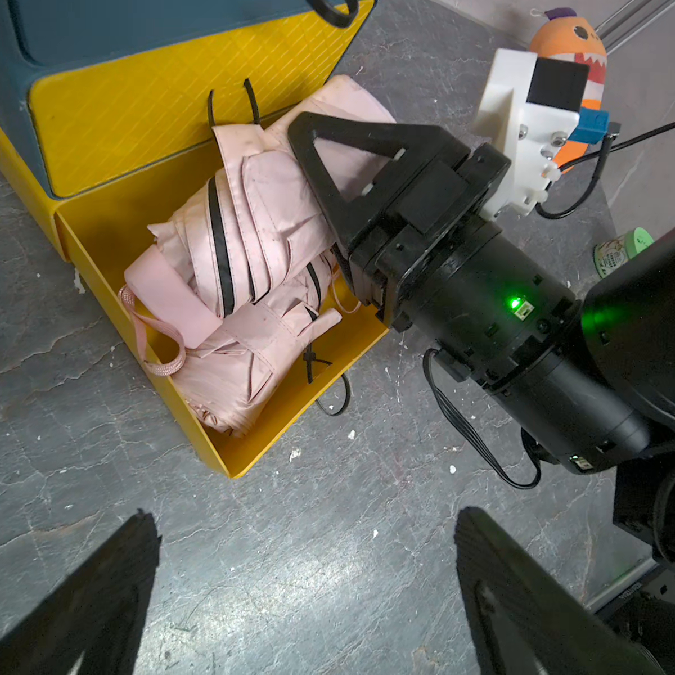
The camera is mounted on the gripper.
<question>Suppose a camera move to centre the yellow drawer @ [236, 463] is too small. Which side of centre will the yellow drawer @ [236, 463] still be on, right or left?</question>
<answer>left</answer>
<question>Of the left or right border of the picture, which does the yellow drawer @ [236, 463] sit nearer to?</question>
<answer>left</answer>
